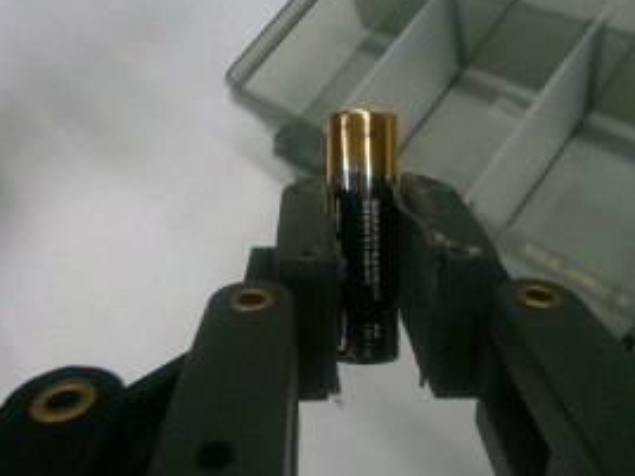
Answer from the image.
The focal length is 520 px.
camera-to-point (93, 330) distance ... 0.207 meters
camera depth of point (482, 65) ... 0.186 meters
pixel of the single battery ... (363, 233)
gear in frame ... NO
